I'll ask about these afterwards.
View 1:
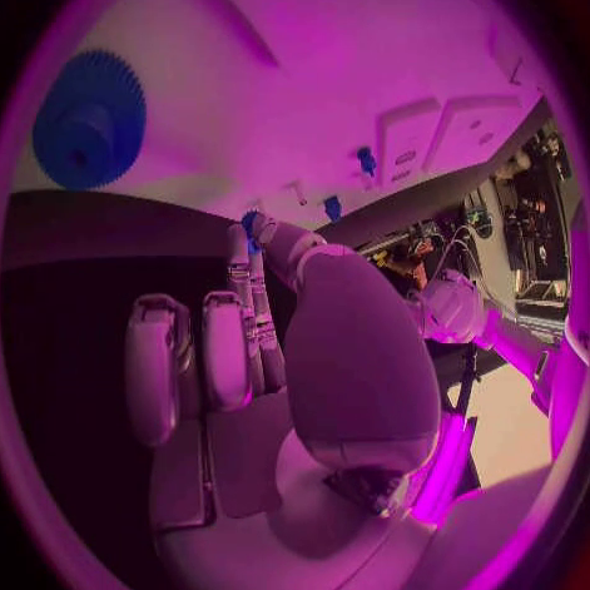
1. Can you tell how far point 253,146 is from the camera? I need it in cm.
About 9.4 centimetres
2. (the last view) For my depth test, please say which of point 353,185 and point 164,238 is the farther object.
Point 353,185
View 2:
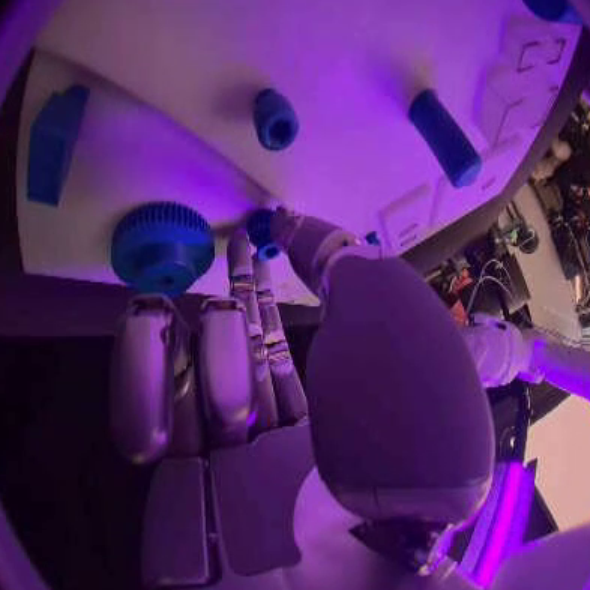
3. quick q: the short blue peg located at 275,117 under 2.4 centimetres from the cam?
Nope
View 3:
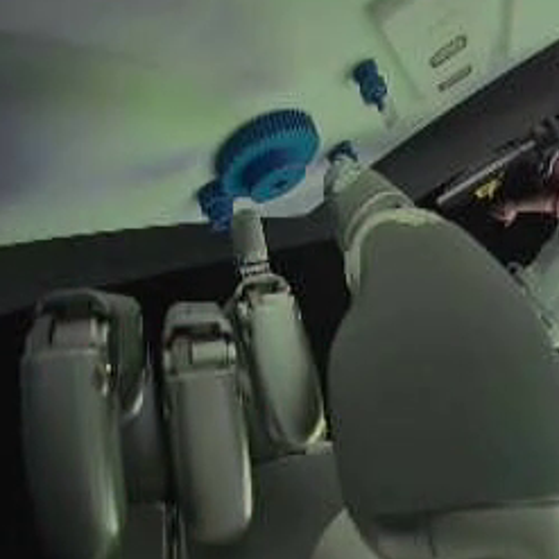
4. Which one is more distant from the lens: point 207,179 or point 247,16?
Point 207,179
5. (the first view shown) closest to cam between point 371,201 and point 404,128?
Point 404,128
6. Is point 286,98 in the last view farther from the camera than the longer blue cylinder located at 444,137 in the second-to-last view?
Yep
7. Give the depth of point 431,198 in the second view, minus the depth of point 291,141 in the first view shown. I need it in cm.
6.5 centimetres
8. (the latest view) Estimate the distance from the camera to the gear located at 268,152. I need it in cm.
About 15.4 centimetres
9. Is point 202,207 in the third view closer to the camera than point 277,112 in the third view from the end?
Nope
